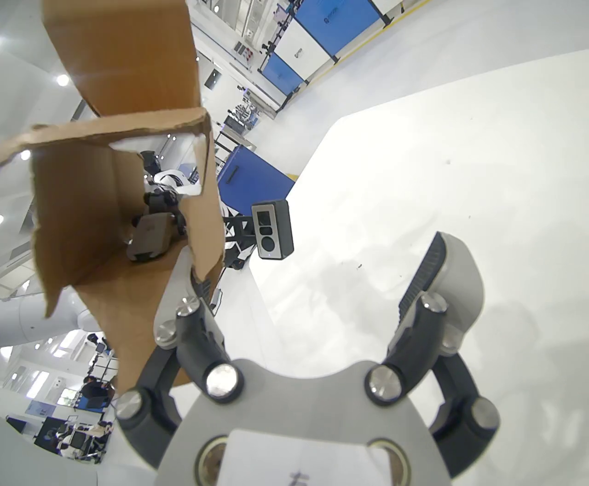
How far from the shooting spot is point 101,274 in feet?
0.398

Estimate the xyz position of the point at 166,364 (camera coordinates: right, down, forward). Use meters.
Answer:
(-0.047, 0.046, 0.075)

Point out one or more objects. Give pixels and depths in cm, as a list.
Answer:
- open carton (93,216): 12.3 cm

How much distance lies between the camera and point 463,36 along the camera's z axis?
151.0cm

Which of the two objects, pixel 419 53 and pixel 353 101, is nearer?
pixel 419 53

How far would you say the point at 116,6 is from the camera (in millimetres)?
104

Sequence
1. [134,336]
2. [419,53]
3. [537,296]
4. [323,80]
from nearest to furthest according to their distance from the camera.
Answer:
[134,336] < [537,296] < [419,53] < [323,80]

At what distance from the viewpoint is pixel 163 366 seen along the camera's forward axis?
0.243 feet

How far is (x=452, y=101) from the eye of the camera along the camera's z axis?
38.2cm

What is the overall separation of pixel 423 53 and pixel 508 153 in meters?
2.275

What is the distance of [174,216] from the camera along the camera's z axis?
171 mm

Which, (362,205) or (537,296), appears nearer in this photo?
(537,296)

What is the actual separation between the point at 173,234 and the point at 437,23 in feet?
9.422

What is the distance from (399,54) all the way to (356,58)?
1220 mm

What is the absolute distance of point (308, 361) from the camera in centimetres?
34.6

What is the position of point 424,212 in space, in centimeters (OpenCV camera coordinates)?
(18.3, -3.0, 31.8)

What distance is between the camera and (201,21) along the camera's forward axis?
4.124 metres

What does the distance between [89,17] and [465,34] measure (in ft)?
7.696
